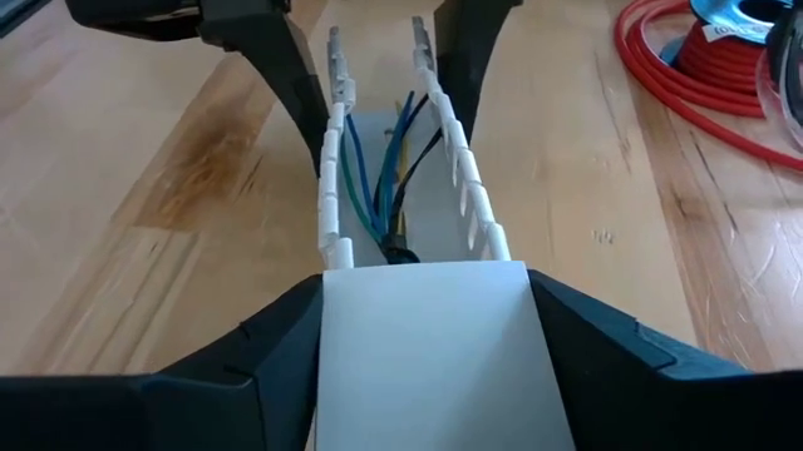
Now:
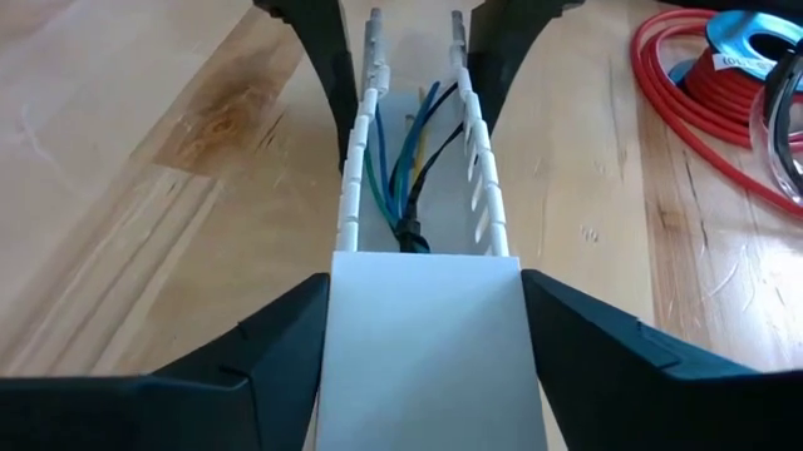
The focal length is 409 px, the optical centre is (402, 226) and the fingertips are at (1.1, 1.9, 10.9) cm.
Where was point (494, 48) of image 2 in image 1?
[459, 47]
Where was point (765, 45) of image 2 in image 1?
[758, 8]
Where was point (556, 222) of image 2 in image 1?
[564, 225]
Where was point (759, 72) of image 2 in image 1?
[756, 36]
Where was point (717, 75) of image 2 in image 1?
[711, 48]
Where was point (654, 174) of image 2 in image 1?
[663, 162]
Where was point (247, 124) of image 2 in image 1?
[227, 172]
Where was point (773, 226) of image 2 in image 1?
out of view
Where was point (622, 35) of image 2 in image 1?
[604, 25]
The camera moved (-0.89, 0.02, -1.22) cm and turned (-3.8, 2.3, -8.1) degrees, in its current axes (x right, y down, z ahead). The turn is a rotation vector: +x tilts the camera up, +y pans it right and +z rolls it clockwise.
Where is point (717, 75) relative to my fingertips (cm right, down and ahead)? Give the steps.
In image 1: (711, 48)
Lens distortion: small
With the camera's turn undone = (711, 48) rotated by (3.8, -2.3, 8.1) degrees = (718, 66)
Disparity in y = 66 − 75 = -9 px, too small to triangulate
Estimated depth ≈ 20.3 cm
Right of the camera ≈ 15.9 cm
Down from the camera ≈ -7.6 cm
Offset = (right, down, depth) − fingertips = (15.9, -7.6, 20.3) − (1.1, 1.9, 10.9) = (14.8, -9.5, 9.4) cm
Between the fingers? no
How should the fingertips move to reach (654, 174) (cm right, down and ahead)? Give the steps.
In image 1: (663, 162)
Lens distortion: small
With the camera's turn undone = (663, 162) rotated by (3.8, -2.3, 8.1) degrees = (651, 172)
Disparity in x = 651 − 654 = -3 px, too small to triangulate
Estimated depth ≈ 19.5 cm
Right of the camera ≈ 12.2 cm
Down from the camera ≈ -2.5 cm
Offset = (right, down, depth) − fingertips = (12.2, -2.5, 19.5) − (1.1, 1.9, 10.9) = (11.1, -4.4, 8.6) cm
Between the fingers? no
